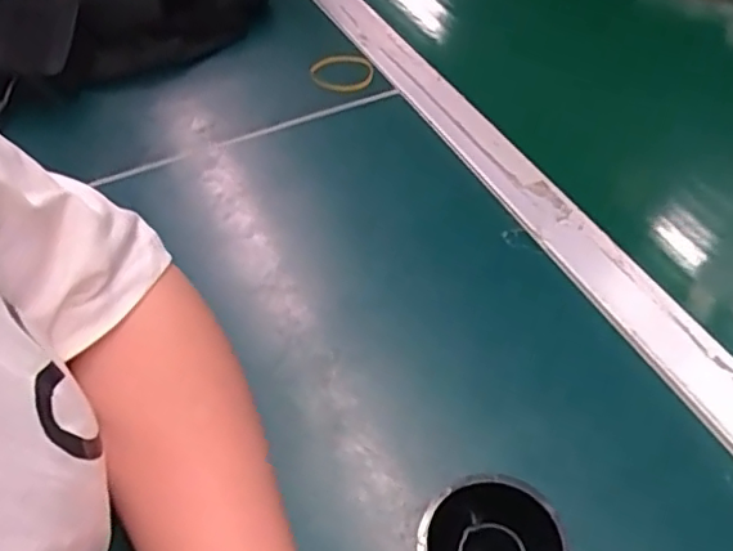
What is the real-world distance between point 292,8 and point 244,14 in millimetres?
73

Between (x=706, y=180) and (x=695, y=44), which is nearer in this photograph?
(x=695, y=44)

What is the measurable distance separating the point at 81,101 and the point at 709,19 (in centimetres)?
75.1

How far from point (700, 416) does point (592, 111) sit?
94.6 cm

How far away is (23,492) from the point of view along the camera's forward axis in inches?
9.52

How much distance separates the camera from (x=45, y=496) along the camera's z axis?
0.249m

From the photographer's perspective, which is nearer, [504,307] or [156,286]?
[156,286]

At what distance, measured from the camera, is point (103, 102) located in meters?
0.613

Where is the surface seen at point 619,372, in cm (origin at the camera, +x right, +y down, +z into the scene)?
(14.5, 5.6, 41.4)

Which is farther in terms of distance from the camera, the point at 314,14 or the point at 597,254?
the point at 314,14

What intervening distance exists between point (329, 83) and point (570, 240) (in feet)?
0.853

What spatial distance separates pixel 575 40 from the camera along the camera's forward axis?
3.717ft

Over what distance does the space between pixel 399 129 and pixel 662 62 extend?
2.093 feet

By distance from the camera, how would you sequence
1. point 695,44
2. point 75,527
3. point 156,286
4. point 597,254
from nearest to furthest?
point 75,527 < point 156,286 < point 597,254 < point 695,44

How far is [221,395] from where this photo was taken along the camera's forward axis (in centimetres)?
33.9

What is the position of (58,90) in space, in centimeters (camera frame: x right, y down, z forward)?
(-25.7, -15.4, 60.4)

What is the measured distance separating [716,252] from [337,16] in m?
0.815

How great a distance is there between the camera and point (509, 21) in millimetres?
1221

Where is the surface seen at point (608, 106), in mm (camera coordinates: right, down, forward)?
(400, -279, 1194)

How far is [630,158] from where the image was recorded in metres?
1.248

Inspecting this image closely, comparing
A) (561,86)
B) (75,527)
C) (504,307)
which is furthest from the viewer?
(561,86)

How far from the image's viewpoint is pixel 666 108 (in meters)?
1.107

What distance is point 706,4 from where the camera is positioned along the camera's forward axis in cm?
87.8
